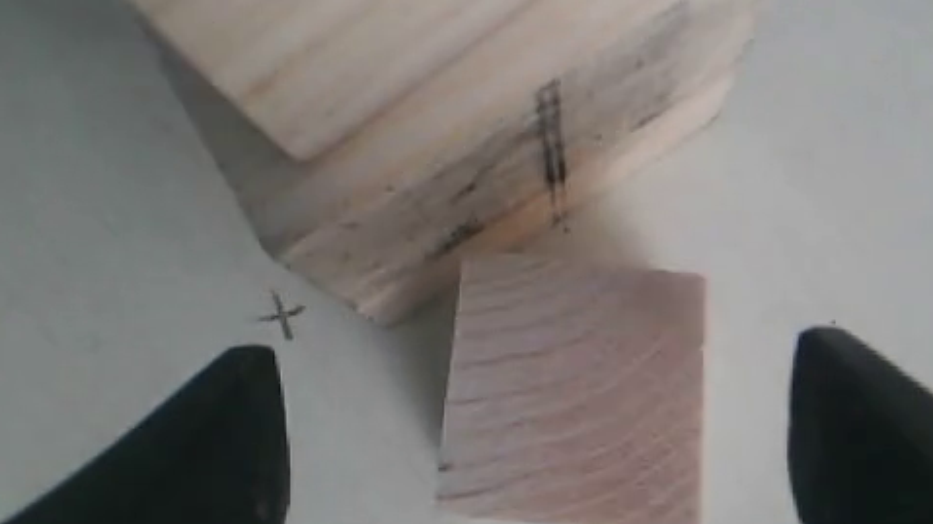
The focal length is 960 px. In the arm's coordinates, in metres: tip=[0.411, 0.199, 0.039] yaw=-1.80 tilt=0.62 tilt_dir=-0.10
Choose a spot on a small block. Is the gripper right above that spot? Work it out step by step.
Small block: pixel (573, 394)
Going straight down, the gripper lands at: (542, 407)
Offset right in the picture ≈ 0.005 m
Offset up in the picture ≈ 0.002 m
Picture right, in the arm's axes = (cos(yaw), sin(yaw)) = (cos(-1.80), sin(-1.80)) = (-0.227, -0.974)
Picture up, in the arm's axes = (-sin(yaw), cos(yaw)) = (0.974, -0.227)
Move = offset right × picture right + offset up × picture up = 0.005 × (-0.227, -0.974) + 0.002 × (0.974, -0.227) = (0.001, -0.005) m
New position = tip + move = (0.411, 0.199) + (0.001, -0.005) = (0.412, 0.194) m
Length of the move = √(0.001² + (-0.005)²) = 0.005 m
Lined up (within 0.02 m)? 0.005 < 0.02, so yes
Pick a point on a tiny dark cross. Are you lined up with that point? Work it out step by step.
Tiny dark cross: pixel (283, 314)
Going straight down, the gripper lands at: (542, 407)
Offset right in the picture ≈ -0.053 m
Offset up in the picture ≈ 0.016 m
Picture right, in the arm's axes = (cos(yaw), sin(yaw)) = (cos(-1.80), sin(-1.80)) = (-0.227, -0.974)
Picture up, in the arm's axes = (-sin(yaw), cos(yaw)) = (0.974, -0.227)
Move = offset right × picture right + offset up × picture up = -0.053 × (-0.227, -0.974) + 0.016 × (0.974, -0.227) = (0.028, 0.048) m
New position = tip + move = (0.411, 0.199) + (0.028, 0.048) = (0.439, 0.247) m
Length of the move = √(0.028² + 0.048²) = 0.056 m
Lined up (within 0.02 m)? 0.056 ≥ 0.02, so no
